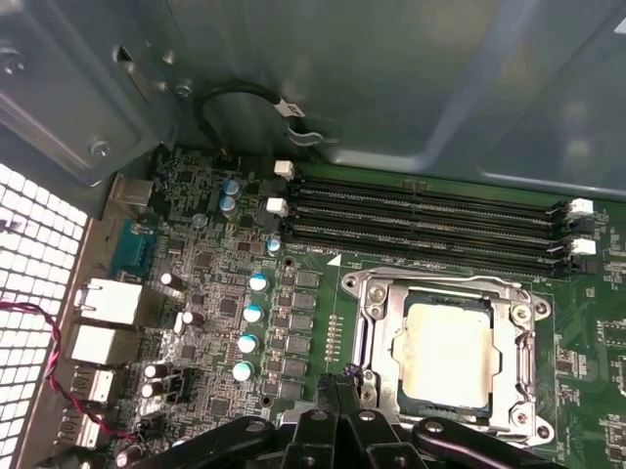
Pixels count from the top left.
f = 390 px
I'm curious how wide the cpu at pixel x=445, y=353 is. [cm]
Close to 4.7 cm.

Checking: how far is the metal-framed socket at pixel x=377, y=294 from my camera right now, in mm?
Somewhere near 189 mm.

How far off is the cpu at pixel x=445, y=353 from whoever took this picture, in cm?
That's 17.8 cm.

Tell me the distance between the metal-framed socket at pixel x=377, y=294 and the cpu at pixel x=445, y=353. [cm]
Looks like 4.1 cm.

